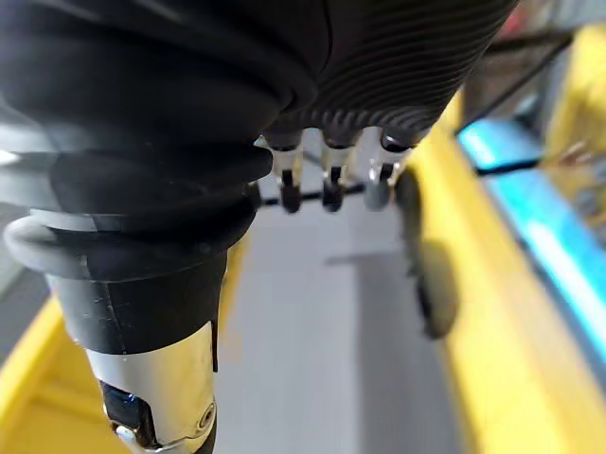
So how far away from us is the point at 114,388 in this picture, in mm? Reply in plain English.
Measured from the camera, the point at 114,388 is 68 mm away.
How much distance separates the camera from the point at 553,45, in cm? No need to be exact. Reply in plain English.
The distance between the lens and the point at 553,45 is 75 cm.
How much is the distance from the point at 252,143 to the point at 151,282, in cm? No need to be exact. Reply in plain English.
The point at 252,143 and the point at 151,282 sit about 3 cm from each other.
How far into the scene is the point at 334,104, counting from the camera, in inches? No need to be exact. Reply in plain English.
The camera sees the point at 334,104 at a depth of 3 in.
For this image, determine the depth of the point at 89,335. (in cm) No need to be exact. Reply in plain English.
The point at 89,335 sits 6 cm from the camera.
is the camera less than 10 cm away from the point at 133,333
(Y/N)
Y
